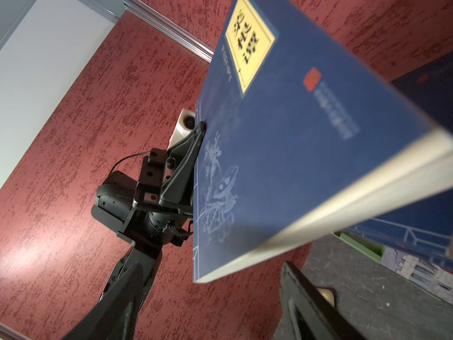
In the plane normal to the approach direction, the tool must move to align with the yellow label by 2.4 cm to the right and 10.3 cm up.
Only counting the approach direction, the yellow label is forward of the fingertip plane by 8.0 cm.
Seen from the gripper's frame, the fingertips reach the close book seen at (320, 151) by moving 3.2 cm to the right, 6.7 cm up and 1.1 cm back.
